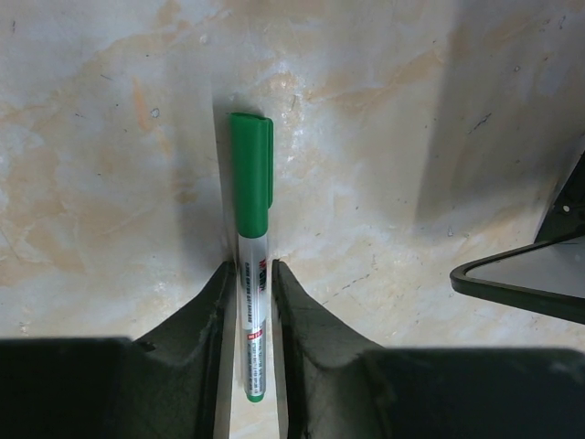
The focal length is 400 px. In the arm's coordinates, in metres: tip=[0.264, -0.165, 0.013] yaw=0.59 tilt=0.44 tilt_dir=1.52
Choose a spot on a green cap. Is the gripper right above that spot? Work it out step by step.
Green cap: at (250, 127)
Spot straight below the gripper: (253, 270)
Gap right in the picture ≈ -0.002 m
Gap up in the picture ≈ 0.057 m
Picture right, in the arm's axes = (cos(yaw), sin(yaw)) = (cos(0.59), sin(0.59)) = (0.831, 0.556)
Picture up, in the arm's axes = (-sin(yaw), cos(yaw)) = (-0.556, 0.831)
Move = gap right × picture right + gap up × picture up = -0.002 × (0.831, 0.556) + 0.057 × (-0.556, 0.831) = (-0.033, 0.046) m
New position = tip + move = (0.264, -0.165) + (-0.033, 0.046) = (0.231, -0.119) m
Length of the move = √((-0.033)² + 0.046²) = 0.057 m
Lined up (within 0.02 m)? 0.057 ≥ 0.02, so no
